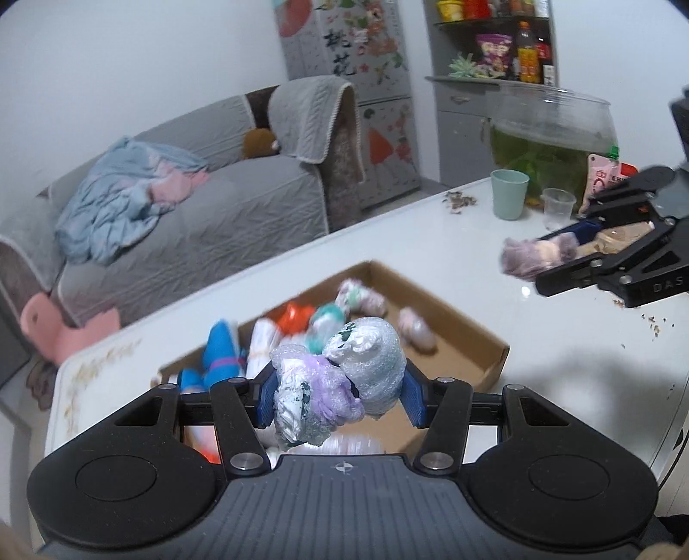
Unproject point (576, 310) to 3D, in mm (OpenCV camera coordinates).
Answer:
(304, 31, 338)

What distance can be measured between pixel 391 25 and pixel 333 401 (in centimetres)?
173.7

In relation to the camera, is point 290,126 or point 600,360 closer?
point 600,360

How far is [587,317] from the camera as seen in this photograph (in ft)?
1.061

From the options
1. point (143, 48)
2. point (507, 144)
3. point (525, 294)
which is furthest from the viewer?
point (143, 48)

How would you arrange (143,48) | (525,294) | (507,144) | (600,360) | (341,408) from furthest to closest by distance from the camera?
(143,48), (507,144), (525,294), (600,360), (341,408)

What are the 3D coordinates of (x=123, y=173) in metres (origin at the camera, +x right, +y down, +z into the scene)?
(-0.941, -0.482, 1.068)

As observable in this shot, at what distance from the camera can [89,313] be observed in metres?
0.895

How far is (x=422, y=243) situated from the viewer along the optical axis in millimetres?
514

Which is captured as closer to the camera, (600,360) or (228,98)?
(600,360)

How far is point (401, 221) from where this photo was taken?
1.904 ft

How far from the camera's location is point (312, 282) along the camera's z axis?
47.7 cm

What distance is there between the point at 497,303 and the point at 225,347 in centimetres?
32.9

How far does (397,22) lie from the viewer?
1.192m

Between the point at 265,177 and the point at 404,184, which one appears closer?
the point at 265,177

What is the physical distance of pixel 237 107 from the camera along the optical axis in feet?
4.461

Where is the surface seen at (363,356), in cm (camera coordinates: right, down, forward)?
(0.7, 2.6, 11.6)

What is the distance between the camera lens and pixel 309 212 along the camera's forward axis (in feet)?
3.975

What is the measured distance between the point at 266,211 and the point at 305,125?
355mm

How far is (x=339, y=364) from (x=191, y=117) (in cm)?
162.0

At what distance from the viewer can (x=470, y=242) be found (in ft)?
1.630

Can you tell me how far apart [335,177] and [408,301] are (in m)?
0.996

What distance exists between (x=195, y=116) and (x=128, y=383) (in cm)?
140.2
